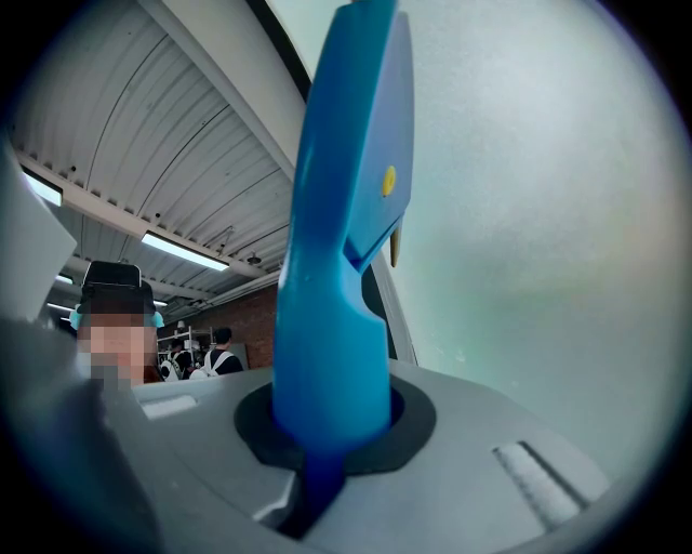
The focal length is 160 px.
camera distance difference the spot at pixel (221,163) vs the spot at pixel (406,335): 0.653 m.
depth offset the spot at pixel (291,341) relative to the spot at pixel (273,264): -3.091 m.
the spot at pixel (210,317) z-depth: 3.284 m.
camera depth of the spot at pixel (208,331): 3.065 m.
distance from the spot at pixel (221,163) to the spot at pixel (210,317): 3.721 m.
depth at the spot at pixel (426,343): 0.411 m.
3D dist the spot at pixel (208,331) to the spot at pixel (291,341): 4.560 m.
